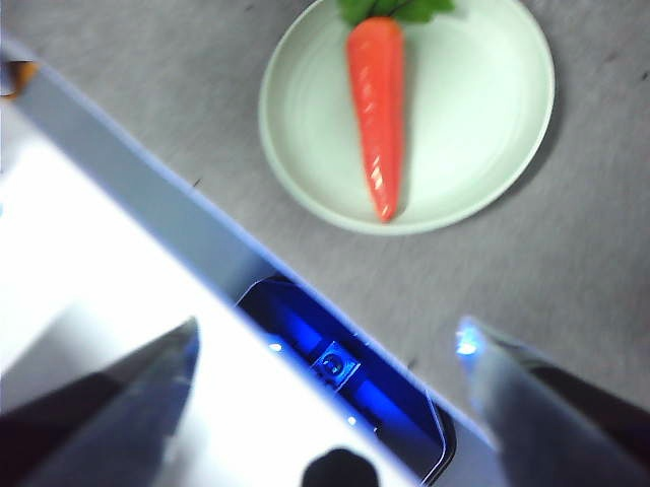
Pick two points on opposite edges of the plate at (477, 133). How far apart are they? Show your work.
True span: about 20.1 cm
Edge pixels: (258, 118), (549, 118)
Span in the image = 549 - 258 = 291 px
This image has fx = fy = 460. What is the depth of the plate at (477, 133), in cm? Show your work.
Distance = focal length * true span / span in the image = 460 * 20.1 / 291 = 31.8 cm
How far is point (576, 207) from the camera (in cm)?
29.9
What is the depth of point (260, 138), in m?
0.364
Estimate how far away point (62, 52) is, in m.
0.427
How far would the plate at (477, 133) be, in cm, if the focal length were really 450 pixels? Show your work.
Distance = focal length * true span / span in the image = 450 * 20.1 / 291 = 31.1 cm
